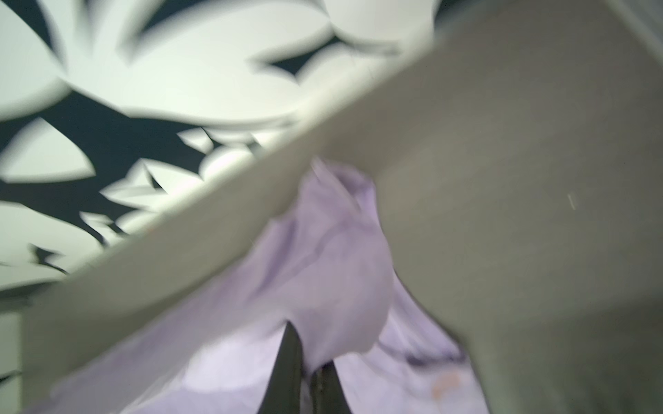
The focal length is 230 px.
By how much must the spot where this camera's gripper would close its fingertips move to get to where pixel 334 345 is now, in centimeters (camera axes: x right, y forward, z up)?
(0.8, -1.0, 0.4)

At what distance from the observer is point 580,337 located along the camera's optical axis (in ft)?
0.594

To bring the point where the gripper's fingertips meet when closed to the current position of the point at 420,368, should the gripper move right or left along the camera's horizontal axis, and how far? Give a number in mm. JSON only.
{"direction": "right", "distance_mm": 100}

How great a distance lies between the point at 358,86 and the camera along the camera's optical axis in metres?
0.292

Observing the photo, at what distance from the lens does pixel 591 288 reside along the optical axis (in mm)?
182

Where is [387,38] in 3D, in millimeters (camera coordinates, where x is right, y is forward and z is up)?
(83, 271, 187)

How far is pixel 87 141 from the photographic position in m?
0.265

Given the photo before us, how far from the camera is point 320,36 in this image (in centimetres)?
24.4

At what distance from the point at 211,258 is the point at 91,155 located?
18.6 centimetres

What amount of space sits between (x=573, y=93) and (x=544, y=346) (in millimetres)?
202

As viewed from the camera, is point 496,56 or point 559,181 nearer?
point 559,181

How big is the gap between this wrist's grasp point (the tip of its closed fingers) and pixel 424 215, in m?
0.185

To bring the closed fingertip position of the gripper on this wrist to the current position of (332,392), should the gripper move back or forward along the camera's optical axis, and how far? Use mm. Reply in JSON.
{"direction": "back", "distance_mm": 33}

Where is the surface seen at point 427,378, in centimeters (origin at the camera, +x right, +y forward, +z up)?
(10.4, 21.7, -14.9)

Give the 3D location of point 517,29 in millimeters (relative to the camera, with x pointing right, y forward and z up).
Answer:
(194, 224, 163)

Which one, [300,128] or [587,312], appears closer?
[587,312]

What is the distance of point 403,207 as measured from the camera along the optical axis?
245 millimetres

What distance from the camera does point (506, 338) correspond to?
19.8 centimetres

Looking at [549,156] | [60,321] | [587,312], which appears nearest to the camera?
[587,312]

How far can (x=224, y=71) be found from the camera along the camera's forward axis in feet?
0.803

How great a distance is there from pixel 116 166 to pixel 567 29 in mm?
512

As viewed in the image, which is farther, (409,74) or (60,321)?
(60,321)

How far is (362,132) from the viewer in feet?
0.897

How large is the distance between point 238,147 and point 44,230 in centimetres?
35.1

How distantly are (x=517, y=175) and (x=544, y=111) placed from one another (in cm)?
5.8

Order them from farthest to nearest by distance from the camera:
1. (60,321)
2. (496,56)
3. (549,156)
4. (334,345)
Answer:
(60,321), (496,56), (549,156), (334,345)

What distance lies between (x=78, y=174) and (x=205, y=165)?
0.151 metres
